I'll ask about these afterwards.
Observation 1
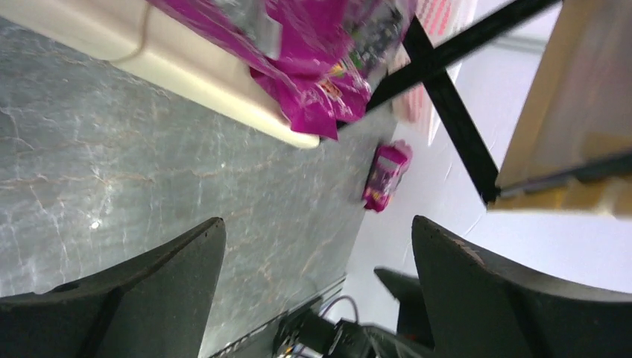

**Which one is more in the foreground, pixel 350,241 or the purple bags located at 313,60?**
the purple bags located at 313,60

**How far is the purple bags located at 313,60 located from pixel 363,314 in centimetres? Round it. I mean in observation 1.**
83 centimeters

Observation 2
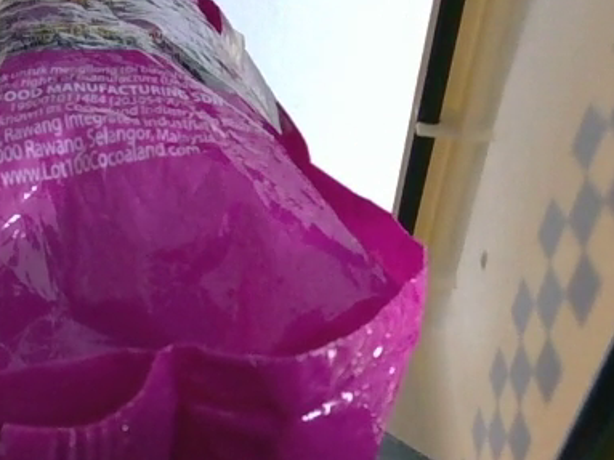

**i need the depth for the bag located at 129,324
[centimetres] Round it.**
7 centimeters

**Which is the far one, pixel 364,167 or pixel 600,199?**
pixel 364,167

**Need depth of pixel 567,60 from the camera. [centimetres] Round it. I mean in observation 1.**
28 centimeters

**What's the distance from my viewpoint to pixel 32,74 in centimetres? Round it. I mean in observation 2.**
9 centimeters

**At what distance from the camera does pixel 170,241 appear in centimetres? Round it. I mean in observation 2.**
8 centimeters

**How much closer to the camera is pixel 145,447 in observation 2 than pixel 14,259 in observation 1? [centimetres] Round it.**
9 centimeters

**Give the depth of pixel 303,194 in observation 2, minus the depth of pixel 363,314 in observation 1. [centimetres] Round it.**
-79 centimeters

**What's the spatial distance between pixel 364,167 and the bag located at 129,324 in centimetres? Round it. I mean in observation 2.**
54 centimeters

